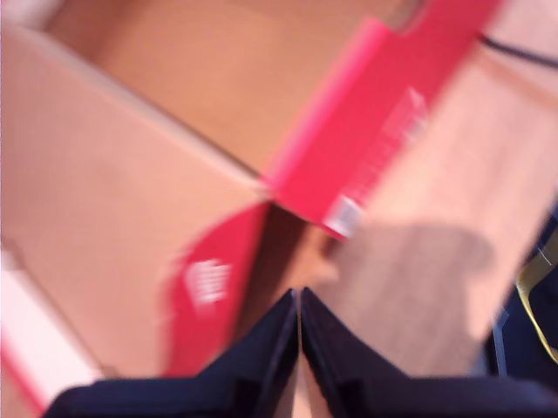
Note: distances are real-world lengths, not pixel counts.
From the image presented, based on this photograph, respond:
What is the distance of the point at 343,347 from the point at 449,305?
0.16m

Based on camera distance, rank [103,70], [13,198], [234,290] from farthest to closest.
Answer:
[103,70] → [13,198] → [234,290]

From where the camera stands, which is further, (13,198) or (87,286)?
(13,198)

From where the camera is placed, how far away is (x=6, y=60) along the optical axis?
0.961 feet

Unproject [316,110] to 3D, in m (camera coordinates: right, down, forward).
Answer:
(0.011, -0.042, 0.156)

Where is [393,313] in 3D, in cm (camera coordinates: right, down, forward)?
(6.2, 5.8, 23.5)

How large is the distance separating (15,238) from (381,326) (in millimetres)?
315

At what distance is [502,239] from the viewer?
0.22 m

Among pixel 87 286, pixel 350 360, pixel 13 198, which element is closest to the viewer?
pixel 350 360

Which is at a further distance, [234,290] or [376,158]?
[376,158]

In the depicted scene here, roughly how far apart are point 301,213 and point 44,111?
0.20 metres

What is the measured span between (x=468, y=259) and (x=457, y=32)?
0.13 m

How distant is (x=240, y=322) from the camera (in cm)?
27.1

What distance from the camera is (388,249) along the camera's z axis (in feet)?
0.81

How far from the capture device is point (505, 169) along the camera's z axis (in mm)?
233

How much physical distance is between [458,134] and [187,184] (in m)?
0.17

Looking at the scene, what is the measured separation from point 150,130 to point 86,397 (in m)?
0.16

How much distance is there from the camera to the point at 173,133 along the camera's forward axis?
0.19 metres

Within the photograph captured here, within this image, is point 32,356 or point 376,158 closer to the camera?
point 376,158

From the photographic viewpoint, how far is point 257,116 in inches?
12.21

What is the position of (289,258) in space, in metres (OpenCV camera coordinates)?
(0.000, 0.028, 0.269)

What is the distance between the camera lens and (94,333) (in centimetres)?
27.4

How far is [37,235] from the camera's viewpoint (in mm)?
306
